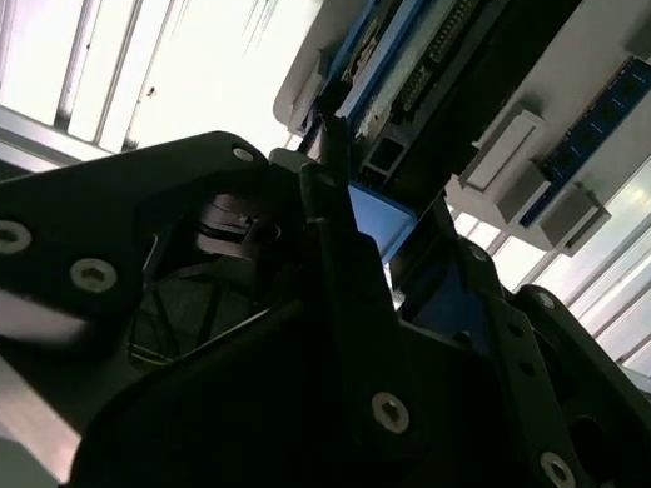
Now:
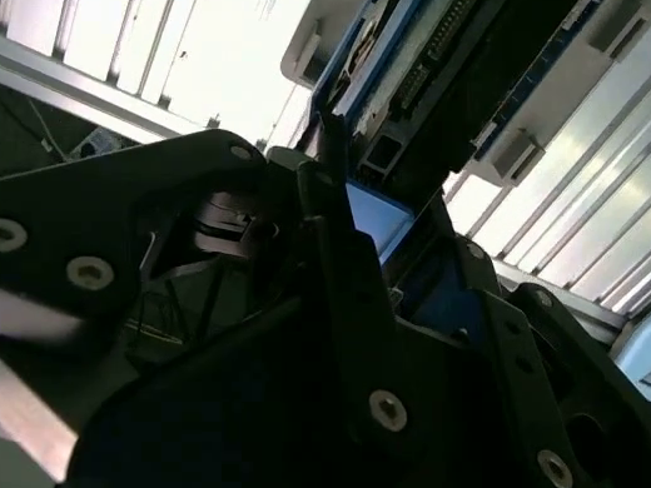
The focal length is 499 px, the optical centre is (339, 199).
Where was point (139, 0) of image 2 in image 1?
[93, 24]
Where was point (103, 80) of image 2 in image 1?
[50, 125]
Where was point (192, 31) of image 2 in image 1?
[162, 62]
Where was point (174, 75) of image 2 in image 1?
[141, 116]
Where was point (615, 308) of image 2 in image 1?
out of view
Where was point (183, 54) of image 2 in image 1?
[151, 91]
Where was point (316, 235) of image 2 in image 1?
on the gripper
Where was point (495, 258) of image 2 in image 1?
hidden
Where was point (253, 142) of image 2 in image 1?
hidden
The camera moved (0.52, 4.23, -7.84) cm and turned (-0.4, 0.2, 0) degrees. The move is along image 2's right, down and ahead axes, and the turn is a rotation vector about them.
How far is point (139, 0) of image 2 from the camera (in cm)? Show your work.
Match in image 1: (93, 24)
Lens distortion: small
Without the rotation = (93, 24) rotated by (0.4, -0.2, 0) degrees = (90, 20)
Parallax in x = 90 - 139 = -49 px
Pixels from centre = 90 - 339 = -249 px
Depth = (focal length * move right - pixels from centre * move ahead) / parallax = (499 * 0.52 - (-249) * (-7.84)) / (-49) = (259.48 - 1952.16) / (-49) = -1692.68 / (-49) = 34.5 cm
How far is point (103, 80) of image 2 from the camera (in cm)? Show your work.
Match in image 1: (50, 125)
Lens distortion: small
Without the rotation = (50, 125) rotated by (0.4, -0.2, 0) degrees = (47, 121)
Parallax in x = 47 - 103 = -56 px
Pixels from centre = 47 - 339 = -292 px
Depth = (focal length * move right - pixels from centre * move ahead) / parallax = (499 * 0.52 - (-292) * (-7.84)) / (-56) = (259.48 - 2289.28) / (-56) = -2029.8 / (-56) = 36.2 cm
